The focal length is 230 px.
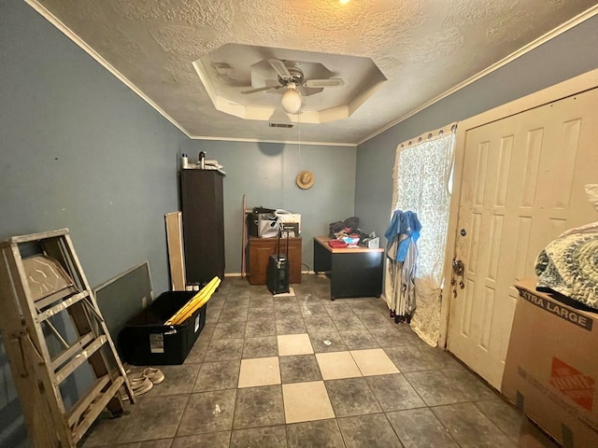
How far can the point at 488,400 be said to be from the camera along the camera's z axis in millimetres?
1609

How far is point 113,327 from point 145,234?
87 centimetres

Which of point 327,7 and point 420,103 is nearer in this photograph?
point 327,7

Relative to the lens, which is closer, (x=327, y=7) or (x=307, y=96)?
(x=327, y=7)

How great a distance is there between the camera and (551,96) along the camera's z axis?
4.31ft

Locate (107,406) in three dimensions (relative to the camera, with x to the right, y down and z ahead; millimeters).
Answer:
(-1230, 1176, 1476)

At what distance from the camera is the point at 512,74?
1561 millimetres

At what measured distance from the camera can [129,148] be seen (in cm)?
202

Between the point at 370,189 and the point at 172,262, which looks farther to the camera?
the point at 370,189

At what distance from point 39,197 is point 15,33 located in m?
0.77

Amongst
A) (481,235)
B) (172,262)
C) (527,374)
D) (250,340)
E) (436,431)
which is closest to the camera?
(527,374)

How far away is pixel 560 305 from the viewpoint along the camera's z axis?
0.83m

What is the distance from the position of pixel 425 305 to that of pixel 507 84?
1986 mm

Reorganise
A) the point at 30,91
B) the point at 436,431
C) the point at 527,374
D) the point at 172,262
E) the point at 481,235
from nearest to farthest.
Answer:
1. the point at 527,374
2. the point at 30,91
3. the point at 436,431
4. the point at 481,235
5. the point at 172,262

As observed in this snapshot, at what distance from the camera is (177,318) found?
6.64ft

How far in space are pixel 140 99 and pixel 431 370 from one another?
3.58 m

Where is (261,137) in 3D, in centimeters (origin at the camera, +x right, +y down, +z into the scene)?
(-64, -146, 388)

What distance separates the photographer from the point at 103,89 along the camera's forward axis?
1677mm

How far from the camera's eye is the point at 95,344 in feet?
4.19

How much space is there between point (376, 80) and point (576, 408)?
2443 millimetres

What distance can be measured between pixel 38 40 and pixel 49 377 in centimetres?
166

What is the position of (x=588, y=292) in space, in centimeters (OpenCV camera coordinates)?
(96, 23, 76)

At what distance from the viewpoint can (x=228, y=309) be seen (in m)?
2.92
